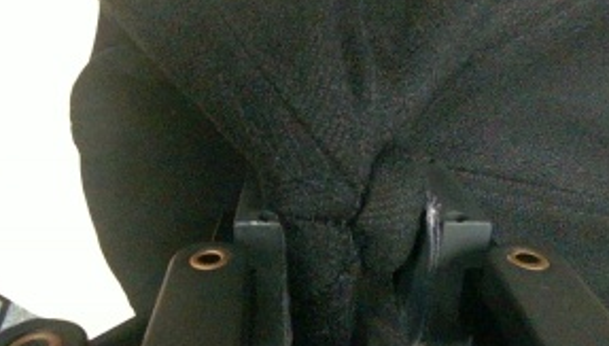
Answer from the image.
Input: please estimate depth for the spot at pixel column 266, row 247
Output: 8.0 cm, roughly.
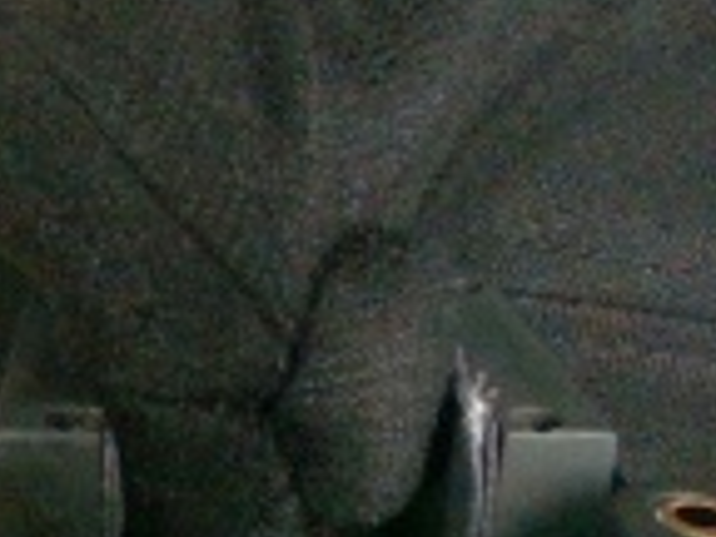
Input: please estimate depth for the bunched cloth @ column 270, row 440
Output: 8.4 cm, roughly.
